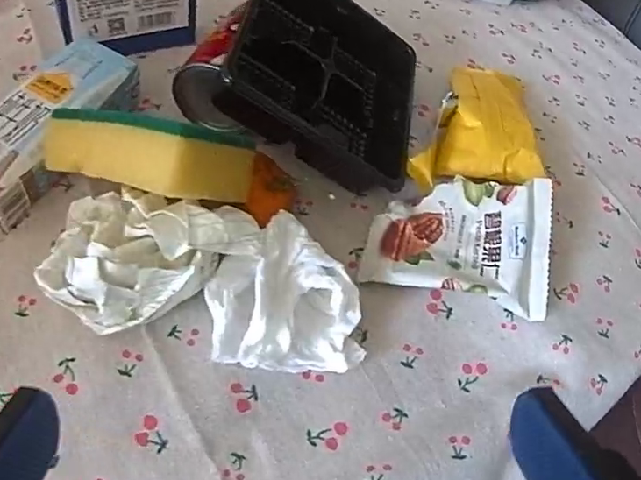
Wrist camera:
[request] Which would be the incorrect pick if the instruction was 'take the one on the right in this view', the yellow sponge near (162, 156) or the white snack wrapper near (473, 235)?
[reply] the yellow sponge
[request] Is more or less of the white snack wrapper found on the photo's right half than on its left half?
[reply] more
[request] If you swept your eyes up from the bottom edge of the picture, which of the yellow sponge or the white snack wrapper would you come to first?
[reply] the white snack wrapper
